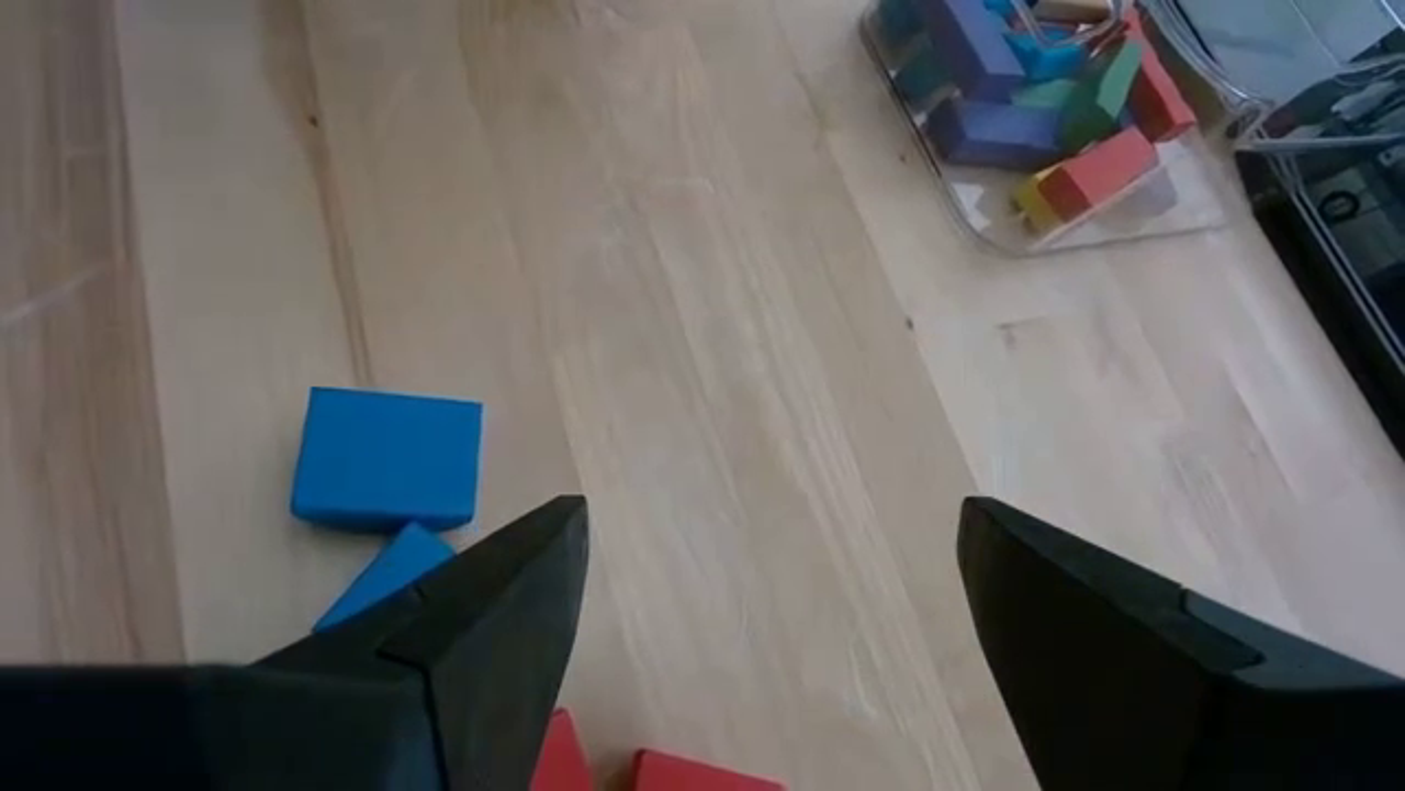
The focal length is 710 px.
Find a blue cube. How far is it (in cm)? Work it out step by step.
Pixel: (387, 460)
Edge pixels: (381, 531), (392, 395)
Span in pixels = sqrt((392 - 381)^2 + (531 - 395)^2) = 136 px
Actual span ≈ 3.1 cm
Distance from the camera = focal length * actual span / span in pixels = 710 * 3.1 / 136 = 16.2 cm
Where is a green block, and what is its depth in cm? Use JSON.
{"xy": [1094, 106], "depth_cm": 31.9}
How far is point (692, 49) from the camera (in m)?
0.284
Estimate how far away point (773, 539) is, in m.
0.214
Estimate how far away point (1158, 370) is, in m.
0.324
